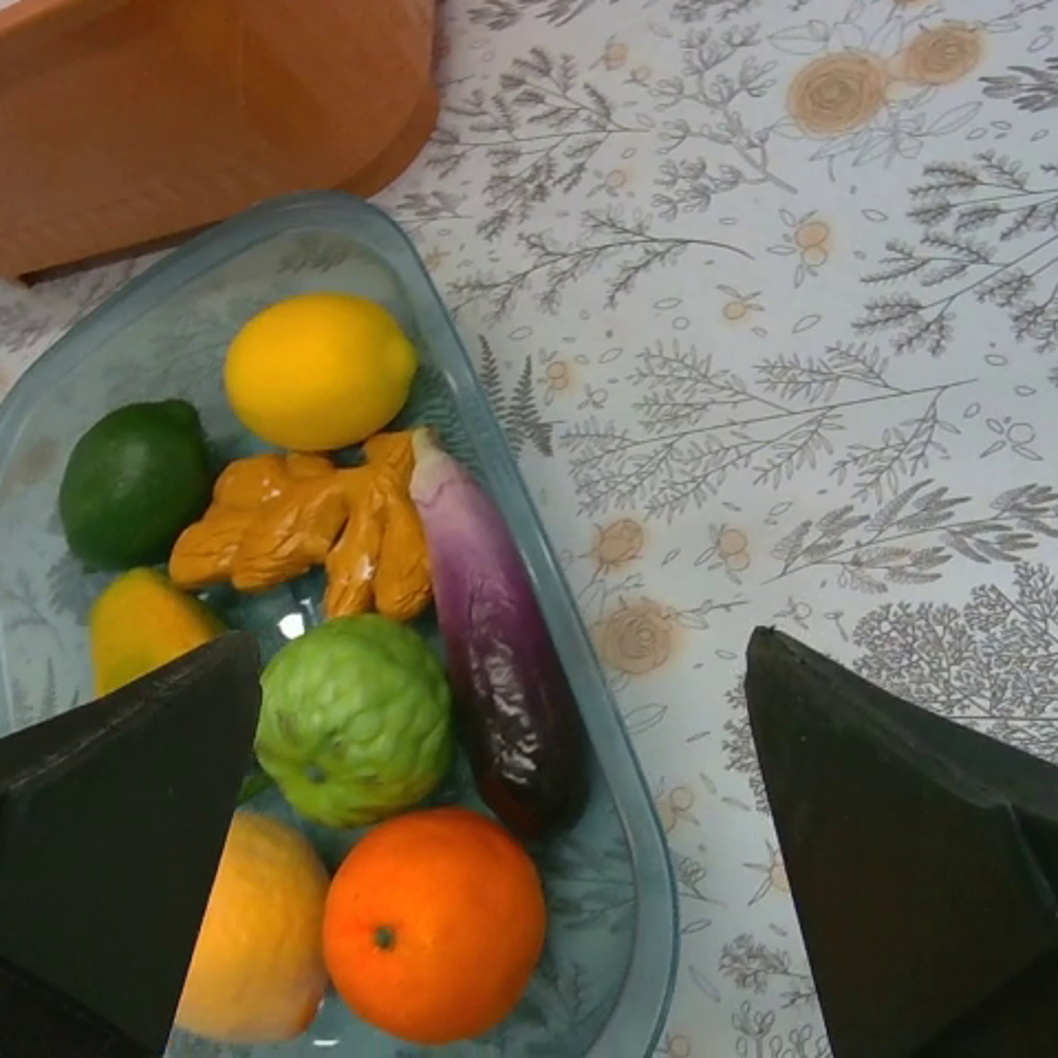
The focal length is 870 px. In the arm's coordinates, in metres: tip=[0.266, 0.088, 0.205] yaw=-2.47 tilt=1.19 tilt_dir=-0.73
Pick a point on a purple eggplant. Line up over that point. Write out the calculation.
Purple eggplant: pixel (516, 710)
Going straight down, the gripper lands at: (712, 723)
Gap right in the image ~ -0.059 m
Gap up in the image ~ 0.003 m
Image right, in the arm's axes = (cos(yaw), sin(yaw)) = (cos(-2.47), sin(-2.47)) = (-0.783, -0.622)
Image up, in the arm's axes = (-sin(yaw), cos(yaw)) = (0.622, -0.783)
Move = gap right * image right + gap up * image up = -0.059 * (-0.783, -0.622) + 0.003 * (0.622, -0.783) = (0.048, 0.034) m
Target = tip + move = (0.266, 0.088) + (0.048, 0.034) = (0.314, 0.122) m
Length of the move = sqrt(0.048**2 + 0.034**2) = 0.059 m
Lined up to begin with (within 0.02 m)? 0.059 >= 0.02, so no
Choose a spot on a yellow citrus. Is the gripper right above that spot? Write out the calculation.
Yellow citrus: pixel (320, 369)
Going straight down, the gripper lands at: (712, 723)
Gap right in the image ~ -0.138 m
Gap up in the image ~ 0.142 m
Image right, in the arm's axes = (cos(yaw), sin(yaw)) = (cos(-2.47), sin(-2.47)) = (-0.783, -0.622)
Image up, in the arm's axes = (-sin(yaw), cos(yaw)) = (0.622, -0.783)
Move = gap right * image right + gap up * image up = -0.138 * (-0.783, -0.622) + 0.142 * (0.622, -0.783) = (0.196, -0.025) m
Target = tip + move = (0.266, 0.088) + (0.196, -0.025) = (0.462, 0.063) m
Length of the move = sqrt(0.196**2 + (-0.025)**2) = 0.198 m
Lined up (within 0.02 m)? 0.198 >= 0.02, so no
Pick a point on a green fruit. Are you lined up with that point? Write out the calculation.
Green fruit: pixel (355, 743)
Going straight down, the gripper lands at: (712, 723)
Gap right in the image ~ -0.104 m
Gap up in the image ~ -0.008 m
Image right, in the arm's axes = (cos(yaw), sin(yaw)) = (cos(-2.47), sin(-2.47)) = (-0.783, -0.622)
Image up, in the arm's axes = (-sin(yaw), cos(yaw)) = (0.622, -0.783)
Move = gap right * image right + gap up * image up = -0.104 * (-0.783, -0.622) + (-0.008) * (0.622, -0.783) = (0.076, 0.071) m
Target = tip + move = (0.266, 0.088) + (0.076, 0.071) = (0.342, 0.159) m
Length of the move = sqrt(0.076**2 + 0.071**2) = 0.104 m
Lined up (within 0.02 m)? 0.104 >= 0.02, so no
